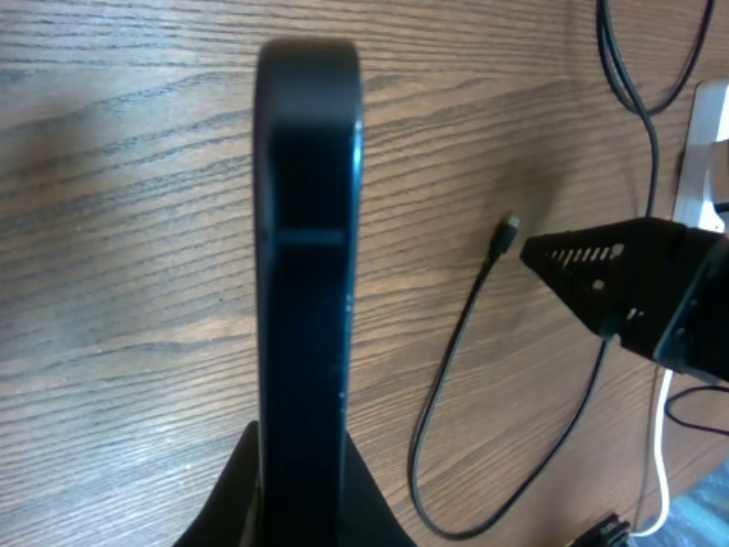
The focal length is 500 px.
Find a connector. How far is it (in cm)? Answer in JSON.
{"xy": [501, 237], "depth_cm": 35.2}
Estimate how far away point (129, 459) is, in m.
0.255
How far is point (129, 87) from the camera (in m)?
0.211
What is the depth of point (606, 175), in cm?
40.5
